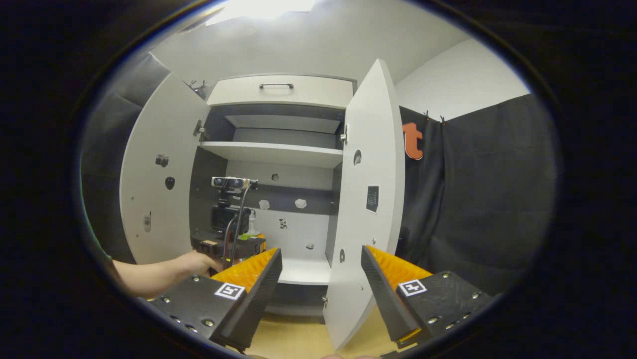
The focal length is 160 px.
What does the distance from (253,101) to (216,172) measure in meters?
0.353

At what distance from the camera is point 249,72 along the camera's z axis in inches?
60.93

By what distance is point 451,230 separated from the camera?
73.1 centimetres

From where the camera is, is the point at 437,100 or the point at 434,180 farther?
the point at 437,100

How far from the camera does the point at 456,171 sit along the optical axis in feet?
2.598

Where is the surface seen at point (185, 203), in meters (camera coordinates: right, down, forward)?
(-0.416, 0.071, 0.364)

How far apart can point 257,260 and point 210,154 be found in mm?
559

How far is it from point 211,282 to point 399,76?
2.663m

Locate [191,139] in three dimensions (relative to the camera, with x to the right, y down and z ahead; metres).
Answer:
(-0.393, -0.153, 0.359)

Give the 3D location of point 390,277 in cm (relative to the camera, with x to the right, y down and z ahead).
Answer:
(5.1, 7.6, 8.7)

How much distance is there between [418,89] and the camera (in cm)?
128.1

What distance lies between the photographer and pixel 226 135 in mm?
581

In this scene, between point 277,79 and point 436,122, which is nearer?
point 277,79

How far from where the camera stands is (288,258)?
0.621 meters

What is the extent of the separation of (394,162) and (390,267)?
13.7cm

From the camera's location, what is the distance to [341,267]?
0.333 m

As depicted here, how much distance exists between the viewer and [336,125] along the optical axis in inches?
24.03

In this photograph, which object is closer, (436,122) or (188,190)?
(188,190)

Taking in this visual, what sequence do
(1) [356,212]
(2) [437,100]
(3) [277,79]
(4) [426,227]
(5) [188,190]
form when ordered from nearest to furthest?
(1) [356,212] → (5) [188,190] → (3) [277,79] → (4) [426,227] → (2) [437,100]

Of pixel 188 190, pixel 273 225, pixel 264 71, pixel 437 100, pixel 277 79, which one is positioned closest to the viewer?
pixel 188 190

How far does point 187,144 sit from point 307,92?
0.428 meters

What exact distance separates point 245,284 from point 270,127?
2.371 ft

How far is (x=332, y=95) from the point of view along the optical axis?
467mm
